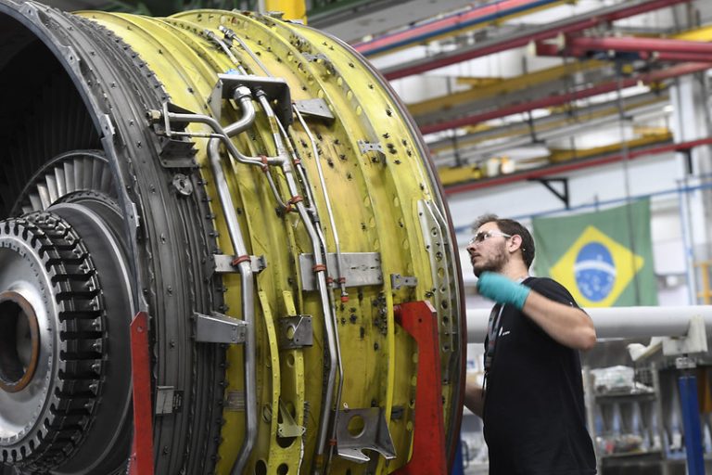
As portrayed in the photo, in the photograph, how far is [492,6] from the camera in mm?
10086

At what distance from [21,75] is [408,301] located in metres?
1.79

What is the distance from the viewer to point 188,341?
8.86ft

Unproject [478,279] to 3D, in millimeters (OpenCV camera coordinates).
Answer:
(414, 142, 3256)

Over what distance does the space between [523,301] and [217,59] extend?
49.7 inches

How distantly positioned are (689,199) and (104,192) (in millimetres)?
12634

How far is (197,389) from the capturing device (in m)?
2.73

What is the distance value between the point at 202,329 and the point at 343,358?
1.54ft

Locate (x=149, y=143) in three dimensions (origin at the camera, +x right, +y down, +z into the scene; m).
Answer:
(-0.59, -0.27, 2.77)

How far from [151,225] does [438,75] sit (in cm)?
1178

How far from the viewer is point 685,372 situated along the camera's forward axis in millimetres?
5012

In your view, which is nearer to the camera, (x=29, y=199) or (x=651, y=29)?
(x=29, y=199)

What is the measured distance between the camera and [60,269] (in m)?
2.81

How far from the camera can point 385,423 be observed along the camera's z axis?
2992 millimetres

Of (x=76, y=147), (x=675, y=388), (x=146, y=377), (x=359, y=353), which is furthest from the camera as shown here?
(x=675, y=388)

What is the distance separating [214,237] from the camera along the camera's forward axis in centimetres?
278

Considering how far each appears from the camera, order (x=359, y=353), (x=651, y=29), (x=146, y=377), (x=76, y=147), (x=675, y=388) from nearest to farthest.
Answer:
(x=146, y=377)
(x=359, y=353)
(x=76, y=147)
(x=675, y=388)
(x=651, y=29)

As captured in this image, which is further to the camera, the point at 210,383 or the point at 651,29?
the point at 651,29

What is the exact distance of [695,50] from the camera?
11781mm

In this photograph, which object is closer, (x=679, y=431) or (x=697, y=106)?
(x=679, y=431)

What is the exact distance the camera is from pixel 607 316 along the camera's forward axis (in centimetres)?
475

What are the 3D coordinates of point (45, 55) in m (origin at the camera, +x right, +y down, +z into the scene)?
(-1.17, -0.69, 3.66)

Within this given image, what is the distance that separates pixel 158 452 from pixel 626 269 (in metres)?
11.7
